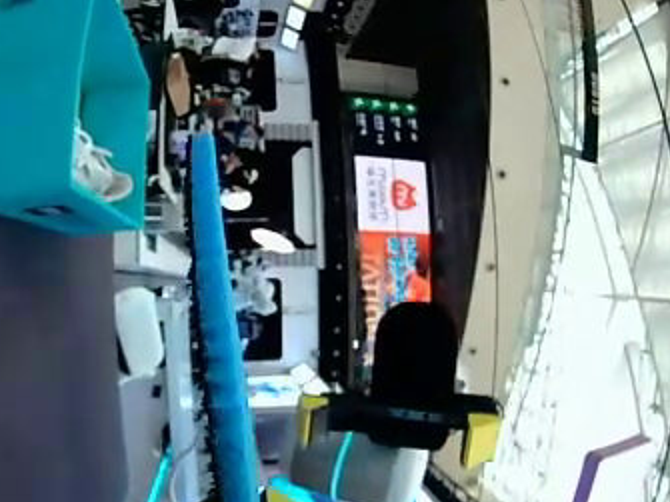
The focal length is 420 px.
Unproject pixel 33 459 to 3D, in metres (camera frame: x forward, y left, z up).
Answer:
(0.416, 0.407, -0.274)

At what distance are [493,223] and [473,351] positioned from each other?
6.169ft

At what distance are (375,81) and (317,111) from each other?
4.190ft

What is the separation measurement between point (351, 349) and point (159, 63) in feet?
19.61

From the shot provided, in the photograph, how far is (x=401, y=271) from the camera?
7.09 m

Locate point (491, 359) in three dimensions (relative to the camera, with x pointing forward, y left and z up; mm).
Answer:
(5682, -2293, -1440)

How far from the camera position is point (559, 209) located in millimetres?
5095

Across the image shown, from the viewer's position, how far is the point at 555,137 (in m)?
5.01

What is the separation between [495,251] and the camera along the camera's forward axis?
5772mm

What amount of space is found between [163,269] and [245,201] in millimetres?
3668

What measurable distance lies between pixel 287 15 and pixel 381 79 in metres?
2.03

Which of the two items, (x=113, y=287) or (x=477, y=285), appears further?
(x=477, y=285)

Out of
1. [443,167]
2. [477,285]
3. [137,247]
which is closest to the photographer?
[137,247]

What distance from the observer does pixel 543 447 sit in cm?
449.9

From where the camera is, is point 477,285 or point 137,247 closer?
point 137,247

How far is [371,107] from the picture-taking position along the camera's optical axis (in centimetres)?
727.3

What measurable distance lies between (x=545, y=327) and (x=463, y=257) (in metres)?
1.70

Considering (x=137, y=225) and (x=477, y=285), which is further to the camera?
(x=477, y=285)

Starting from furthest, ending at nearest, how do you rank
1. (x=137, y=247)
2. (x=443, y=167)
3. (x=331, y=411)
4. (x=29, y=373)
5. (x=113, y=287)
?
(x=443, y=167) > (x=137, y=247) > (x=113, y=287) > (x=29, y=373) > (x=331, y=411)

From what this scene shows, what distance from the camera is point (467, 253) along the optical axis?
6.23 meters

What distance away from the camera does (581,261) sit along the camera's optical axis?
15.504 feet

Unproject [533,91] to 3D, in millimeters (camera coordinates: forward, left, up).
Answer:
(5147, -2802, 2289)

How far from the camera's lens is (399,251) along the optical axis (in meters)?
7.11
